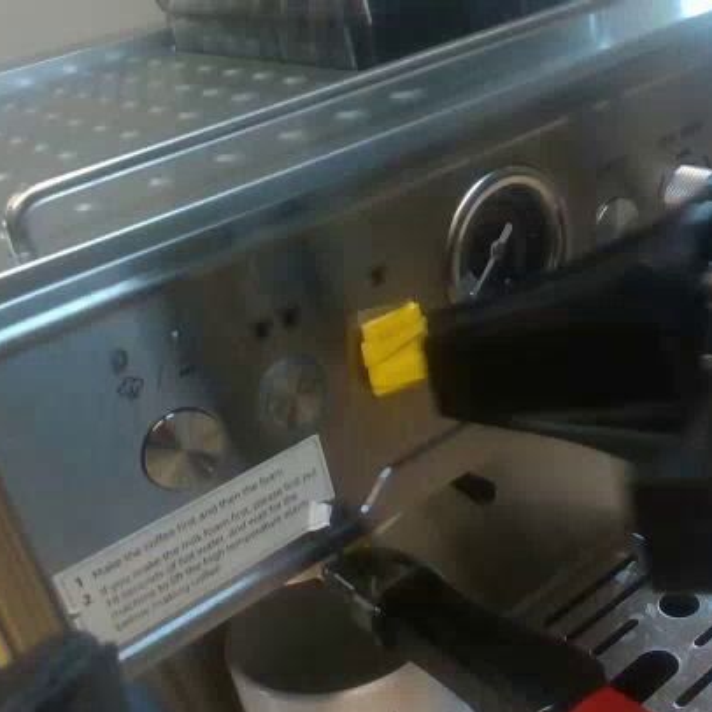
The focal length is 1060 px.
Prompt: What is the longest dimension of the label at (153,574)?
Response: 2.7 inches.

